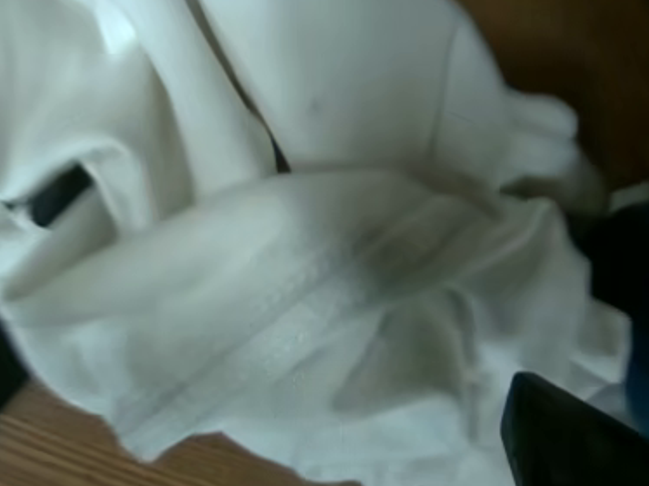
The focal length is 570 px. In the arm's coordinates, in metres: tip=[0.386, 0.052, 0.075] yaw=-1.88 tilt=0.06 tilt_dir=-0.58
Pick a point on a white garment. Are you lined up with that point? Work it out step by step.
White garment: pixel (268, 287)
Going straight down, the gripper lands at: (245, 282)
Error right in the image ≈ 0.006 m
Error up in the image ≈ -0.001 m
Image right, in the arm's axes = (cos(yaw), sin(yaw)) = (cos(-1.88), sin(-1.88)) = (-0.304, -0.953)
Image up, in the arm's axes = (-sin(yaw), cos(yaw)) = (0.953, -0.304)
Move = error right × image right + error up × image up = 0.006 × (-0.304, -0.953) + (-0.001) × (0.953, -0.304) = (-0.003, -0.005) m
New position = tip + move = (0.386, 0.052) + (-0.003, -0.005) = (0.383, 0.047) m
Length of the move = √((-0.003)² + (-0.005)²) = 0.006 m
Lined up (within 0.02 m)? 0.006 < 0.02, so yes
